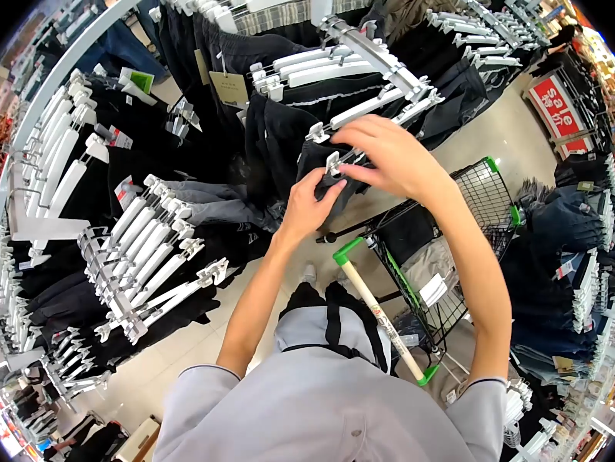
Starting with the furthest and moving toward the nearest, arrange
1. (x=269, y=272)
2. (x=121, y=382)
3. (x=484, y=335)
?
(x=121, y=382) > (x=269, y=272) > (x=484, y=335)

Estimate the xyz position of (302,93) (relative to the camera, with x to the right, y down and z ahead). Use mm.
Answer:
(-9, -268, 402)

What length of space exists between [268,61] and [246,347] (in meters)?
0.55

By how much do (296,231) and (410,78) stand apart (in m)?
0.31

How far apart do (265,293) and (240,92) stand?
400mm

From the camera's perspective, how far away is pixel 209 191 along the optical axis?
1.747ft

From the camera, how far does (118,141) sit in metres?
0.33

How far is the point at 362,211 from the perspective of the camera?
1.64 metres

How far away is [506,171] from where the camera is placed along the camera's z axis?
64.42 inches

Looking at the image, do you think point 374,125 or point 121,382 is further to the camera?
point 121,382

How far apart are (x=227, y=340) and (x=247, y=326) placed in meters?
0.05

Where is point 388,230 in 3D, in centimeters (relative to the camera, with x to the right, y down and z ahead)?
(33.3, -0.3, 92.7)

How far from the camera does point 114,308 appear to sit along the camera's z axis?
0.25 meters

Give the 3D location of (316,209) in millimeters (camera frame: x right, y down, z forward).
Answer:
(15, -37, 402)

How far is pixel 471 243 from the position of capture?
24.5 cm

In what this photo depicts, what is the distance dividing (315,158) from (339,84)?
17.3 centimetres

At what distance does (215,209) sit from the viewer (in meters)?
0.45

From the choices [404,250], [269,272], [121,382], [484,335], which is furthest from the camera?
[121,382]

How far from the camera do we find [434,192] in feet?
0.83

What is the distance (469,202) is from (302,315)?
3.545ft

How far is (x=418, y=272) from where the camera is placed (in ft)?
2.77

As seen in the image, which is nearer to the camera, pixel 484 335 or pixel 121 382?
pixel 484 335
